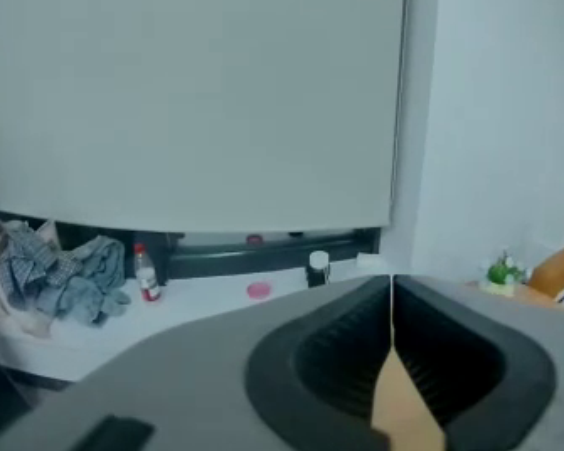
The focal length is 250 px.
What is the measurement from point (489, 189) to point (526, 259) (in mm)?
634

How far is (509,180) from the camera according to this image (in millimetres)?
782

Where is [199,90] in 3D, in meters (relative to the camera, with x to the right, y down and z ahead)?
(-0.286, -0.401, 0.767)

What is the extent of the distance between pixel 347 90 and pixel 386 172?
0.34 meters

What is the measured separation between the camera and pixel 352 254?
1.19 meters

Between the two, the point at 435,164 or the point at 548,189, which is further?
the point at 548,189

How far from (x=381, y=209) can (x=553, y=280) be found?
0.74 m

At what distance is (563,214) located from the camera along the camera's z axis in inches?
33.90

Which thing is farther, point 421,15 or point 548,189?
point 548,189

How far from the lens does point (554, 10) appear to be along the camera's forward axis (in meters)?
0.43

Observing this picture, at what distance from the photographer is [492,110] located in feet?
2.14

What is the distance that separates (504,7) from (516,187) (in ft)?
2.69

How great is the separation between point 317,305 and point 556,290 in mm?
1176

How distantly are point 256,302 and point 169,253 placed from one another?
43.6cm

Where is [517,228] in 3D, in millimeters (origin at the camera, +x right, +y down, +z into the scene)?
(1091, 92, 894)

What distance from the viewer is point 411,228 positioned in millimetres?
855

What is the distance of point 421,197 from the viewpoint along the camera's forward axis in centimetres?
78.2

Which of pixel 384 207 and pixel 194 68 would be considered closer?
pixel 194 68

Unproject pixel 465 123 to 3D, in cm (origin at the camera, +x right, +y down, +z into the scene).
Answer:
(62.6, -33.7, 67.5)

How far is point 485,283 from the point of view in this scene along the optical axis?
690mm

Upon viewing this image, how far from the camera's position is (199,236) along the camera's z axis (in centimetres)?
133.3
